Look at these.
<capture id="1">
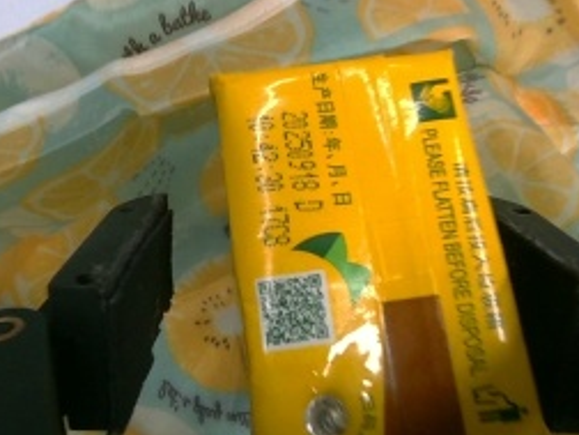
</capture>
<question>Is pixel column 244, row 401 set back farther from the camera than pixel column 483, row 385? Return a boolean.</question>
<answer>True</answer>
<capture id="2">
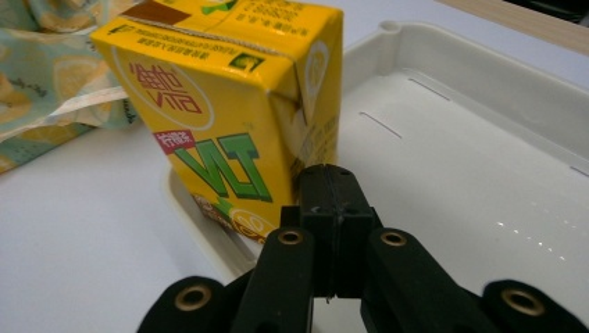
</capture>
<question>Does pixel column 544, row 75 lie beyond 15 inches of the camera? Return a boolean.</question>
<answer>False</answer>
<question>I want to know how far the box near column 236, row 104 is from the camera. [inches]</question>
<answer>3.2</answer>
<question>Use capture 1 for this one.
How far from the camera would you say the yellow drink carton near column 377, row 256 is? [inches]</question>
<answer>2.9</answer>
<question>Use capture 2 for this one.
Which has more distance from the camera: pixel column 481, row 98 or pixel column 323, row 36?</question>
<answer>pixel column 481, row 98</answer>
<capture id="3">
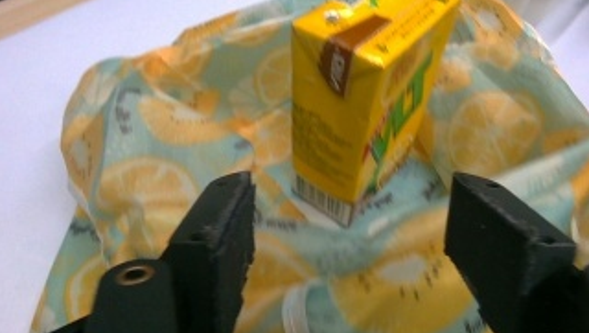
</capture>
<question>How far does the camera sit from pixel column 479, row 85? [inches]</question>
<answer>8.3</answer>
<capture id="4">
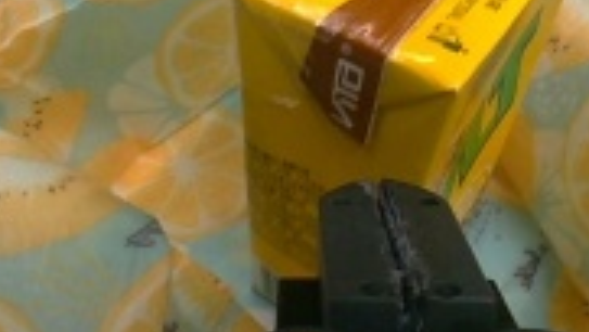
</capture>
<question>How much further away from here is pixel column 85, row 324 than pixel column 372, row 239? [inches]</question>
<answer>1.7</answer>
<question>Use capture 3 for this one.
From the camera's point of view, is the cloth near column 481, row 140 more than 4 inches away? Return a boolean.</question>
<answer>True</answer>
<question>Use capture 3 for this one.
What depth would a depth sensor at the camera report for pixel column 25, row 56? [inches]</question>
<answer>12.1</answer>
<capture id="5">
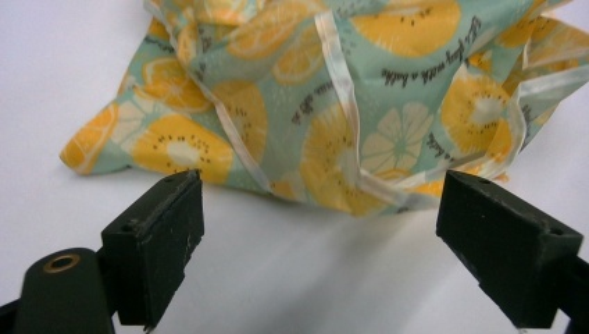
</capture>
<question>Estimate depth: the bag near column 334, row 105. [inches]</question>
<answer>4.5</answer>
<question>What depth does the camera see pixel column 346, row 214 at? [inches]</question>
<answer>6.2</answer>
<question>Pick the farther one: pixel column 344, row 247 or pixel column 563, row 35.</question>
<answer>pixel column 563, row 35</answer>
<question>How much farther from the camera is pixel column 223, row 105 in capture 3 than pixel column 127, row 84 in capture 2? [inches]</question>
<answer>6.0</answer>
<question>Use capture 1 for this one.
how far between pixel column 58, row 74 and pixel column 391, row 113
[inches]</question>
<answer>3.5</answer>
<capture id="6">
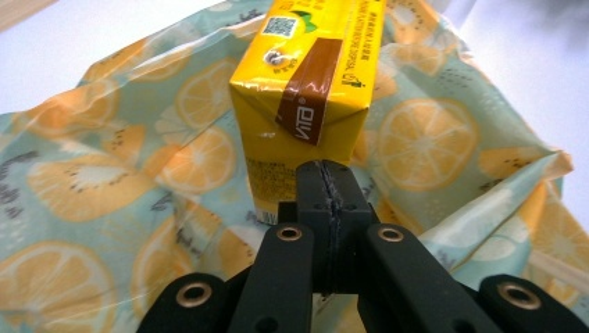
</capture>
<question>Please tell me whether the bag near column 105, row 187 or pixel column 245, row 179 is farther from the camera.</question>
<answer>pixel column 245, row 179</answer>
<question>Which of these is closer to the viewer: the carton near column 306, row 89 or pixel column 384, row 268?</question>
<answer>pixel column 384, row 268</answer>
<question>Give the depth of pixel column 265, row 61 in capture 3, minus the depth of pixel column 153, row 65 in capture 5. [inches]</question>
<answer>1.4</answer>
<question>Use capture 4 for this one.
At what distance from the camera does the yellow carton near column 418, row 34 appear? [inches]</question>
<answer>4.4</answer>
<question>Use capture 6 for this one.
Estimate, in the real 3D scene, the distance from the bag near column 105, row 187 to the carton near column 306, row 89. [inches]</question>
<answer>3.5</answer>
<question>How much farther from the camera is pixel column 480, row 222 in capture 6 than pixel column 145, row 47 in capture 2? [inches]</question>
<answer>0.8</answer>
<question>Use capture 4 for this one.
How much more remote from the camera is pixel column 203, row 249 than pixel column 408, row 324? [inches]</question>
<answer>5.0</answer>
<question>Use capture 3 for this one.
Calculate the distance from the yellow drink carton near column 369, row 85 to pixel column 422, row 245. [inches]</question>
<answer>2.4</answer>
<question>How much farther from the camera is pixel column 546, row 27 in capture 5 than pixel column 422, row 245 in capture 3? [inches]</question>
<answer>2.2</answer>
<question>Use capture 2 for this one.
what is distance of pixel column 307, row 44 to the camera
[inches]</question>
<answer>3.2</answer>
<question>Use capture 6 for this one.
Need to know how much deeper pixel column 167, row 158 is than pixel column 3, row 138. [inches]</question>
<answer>2.3</answer>
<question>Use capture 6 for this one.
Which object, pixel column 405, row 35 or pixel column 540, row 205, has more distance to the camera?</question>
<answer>pixel column 405, row 35</answer>
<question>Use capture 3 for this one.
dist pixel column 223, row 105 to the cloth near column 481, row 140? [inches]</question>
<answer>5.8</answer>
